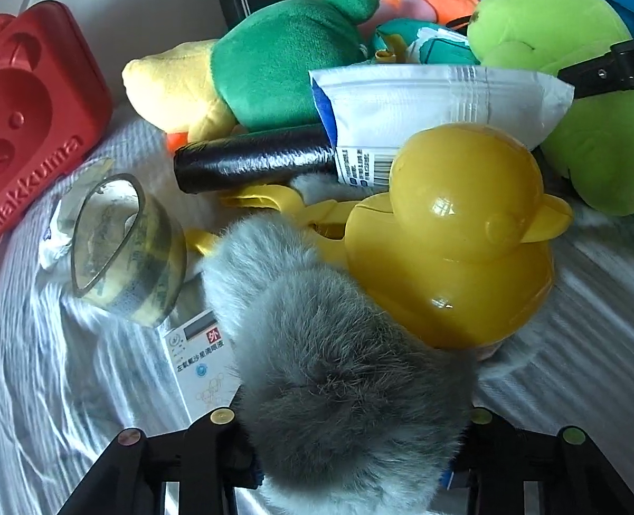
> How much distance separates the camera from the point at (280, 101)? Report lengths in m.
0.18 m
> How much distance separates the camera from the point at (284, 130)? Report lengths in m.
0.17 m
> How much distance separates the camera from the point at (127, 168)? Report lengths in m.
0.29 m
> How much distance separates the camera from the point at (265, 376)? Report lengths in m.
0.08 m
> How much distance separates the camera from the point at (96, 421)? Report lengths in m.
0.14 m
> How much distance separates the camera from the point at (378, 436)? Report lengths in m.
0.06 m
